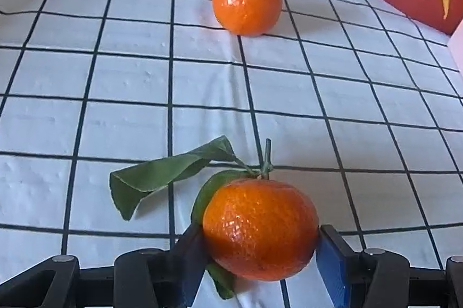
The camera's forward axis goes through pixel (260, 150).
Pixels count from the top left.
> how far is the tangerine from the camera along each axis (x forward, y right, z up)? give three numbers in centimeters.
(12.6, 0.1, -3.2)
